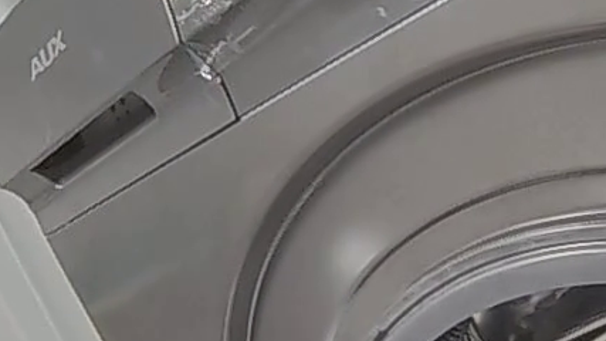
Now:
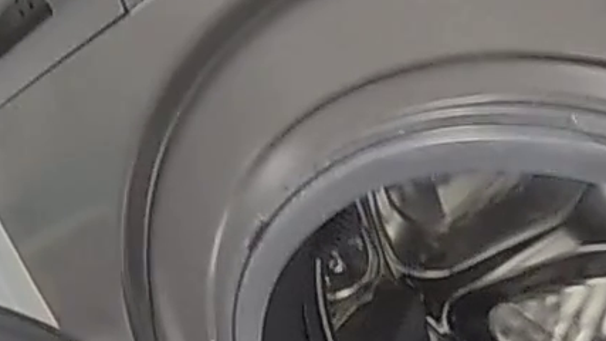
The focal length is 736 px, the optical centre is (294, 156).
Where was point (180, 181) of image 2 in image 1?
[289, 286]
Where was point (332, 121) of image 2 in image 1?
[456, 231]
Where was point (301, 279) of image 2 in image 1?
out of view
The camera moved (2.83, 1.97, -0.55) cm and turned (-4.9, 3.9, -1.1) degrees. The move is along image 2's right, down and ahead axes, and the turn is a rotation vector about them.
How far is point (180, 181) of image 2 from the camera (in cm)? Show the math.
Match in image 1: (289, 286)
Lens distortion: small
Corrected for the turn = (289, 286) rotated by (4.9, -3.9, 1.1) degrees = (237, 222)
Disparity in x = 237 - 180 = 57 px
Pixels from centre = 237 - 294 = -57 px
Depth = (focal length × move right - pixels from centre × move ahead) / disparity = (736 × 2.83 - (-57) × (-0.55)) / 57 = (2082.88 - 31.35) / 57 = 2051.53 / 57 = 36.0 cm
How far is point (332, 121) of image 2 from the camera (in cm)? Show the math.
Match in image 1: (456, 231)
Lens distortion: small
Corrected for the turn = (456, 231) rotated by (4.9, -3.9, 1.1) degrees = (403, 170)
Disparity in x = 403 - 332 = 71 px
Pixels from centre = 403 - 294 = 109 px
Depth = (focal length × move right - pixels from centre × move ahead) / disparity = (736 × 2.83 - 109 × (-0.55)) / 71 = (2082.88 - (-59.95)) / 71 = 2142.83 / 71 = 30.2 cm
